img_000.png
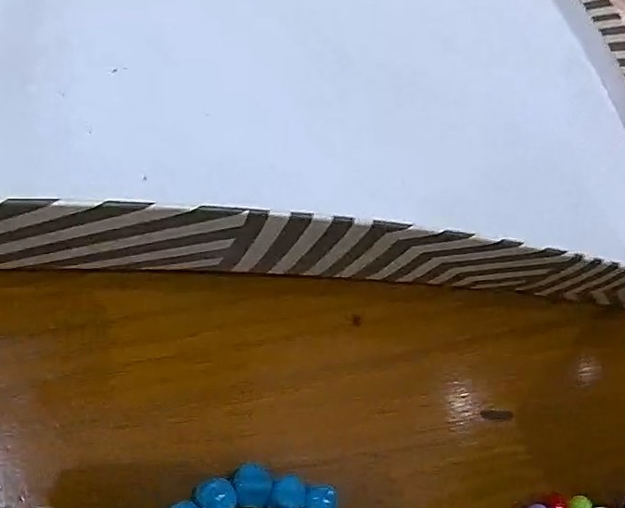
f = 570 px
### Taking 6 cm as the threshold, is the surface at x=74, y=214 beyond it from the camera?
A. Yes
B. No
A.

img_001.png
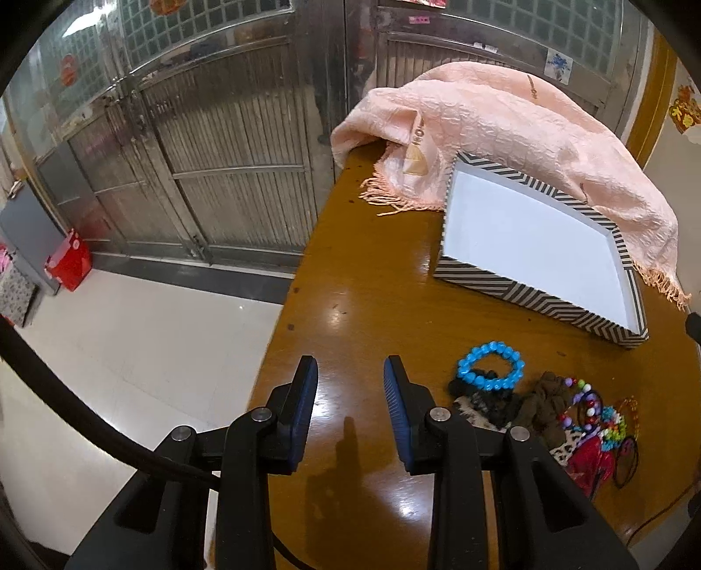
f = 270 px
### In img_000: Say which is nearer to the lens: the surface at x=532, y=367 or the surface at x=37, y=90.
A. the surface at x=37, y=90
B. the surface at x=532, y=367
A.

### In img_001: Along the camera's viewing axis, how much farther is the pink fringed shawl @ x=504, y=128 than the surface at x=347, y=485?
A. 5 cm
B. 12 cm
B.

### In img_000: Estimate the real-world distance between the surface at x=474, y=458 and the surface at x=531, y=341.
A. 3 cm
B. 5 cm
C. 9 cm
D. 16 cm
B.

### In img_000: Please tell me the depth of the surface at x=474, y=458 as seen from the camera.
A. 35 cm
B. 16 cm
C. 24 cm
B.

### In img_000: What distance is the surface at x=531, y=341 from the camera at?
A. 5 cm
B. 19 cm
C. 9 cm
B.

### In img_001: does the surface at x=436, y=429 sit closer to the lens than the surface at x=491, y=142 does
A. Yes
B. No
A.

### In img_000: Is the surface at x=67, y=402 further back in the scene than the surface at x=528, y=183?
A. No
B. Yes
A.

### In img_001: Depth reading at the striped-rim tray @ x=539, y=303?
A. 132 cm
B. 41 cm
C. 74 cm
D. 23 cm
D.

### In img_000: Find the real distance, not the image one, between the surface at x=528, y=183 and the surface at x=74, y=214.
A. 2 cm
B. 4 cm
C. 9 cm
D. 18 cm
D.

